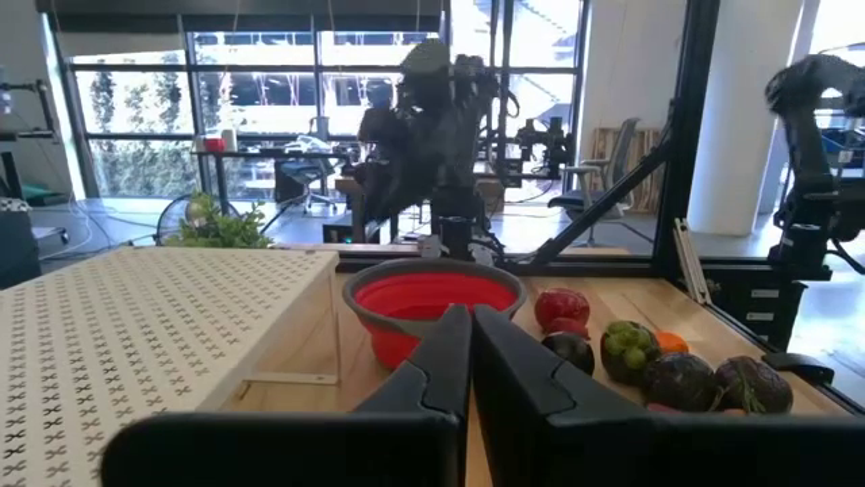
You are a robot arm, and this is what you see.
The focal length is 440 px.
**Answer right or left: which side of the gripper is the dark purple fruit at pixel (680,387) on in the image?**
right

**Which way, right or left, must a person slide the dark round fruit at pixel (562,342) in this image to put it in line with the gripper?**
left

**If the gripper has to reach the dark purple fruit at pixel (680,387), which way should it move vertically in the image, up or down?**
down

